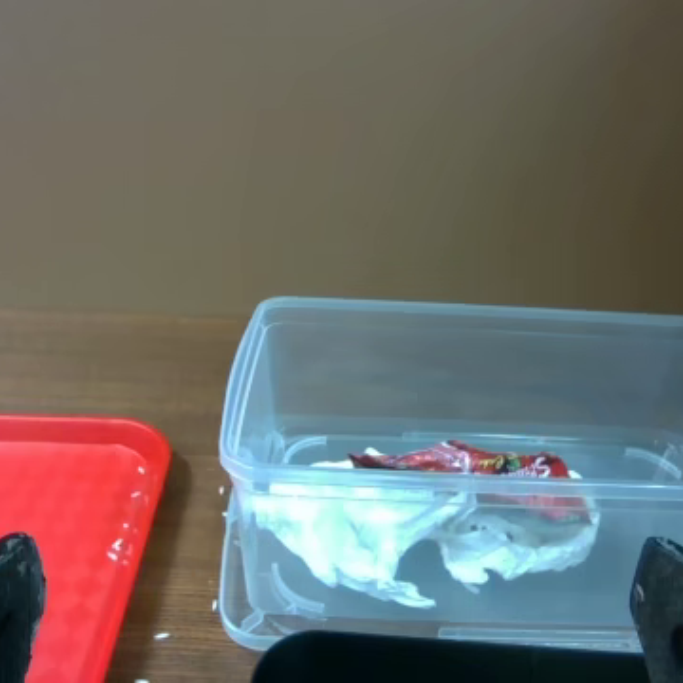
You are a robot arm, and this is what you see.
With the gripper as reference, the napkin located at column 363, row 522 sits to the right.
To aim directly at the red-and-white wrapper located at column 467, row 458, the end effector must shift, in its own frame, down.
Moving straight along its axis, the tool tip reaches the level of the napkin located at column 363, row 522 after 0.148 m.
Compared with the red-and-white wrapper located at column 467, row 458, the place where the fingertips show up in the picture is lower.
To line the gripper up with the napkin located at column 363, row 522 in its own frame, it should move 0.011 m right and 0.121 m down.
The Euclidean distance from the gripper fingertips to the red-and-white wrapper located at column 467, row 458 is 0.275 m.
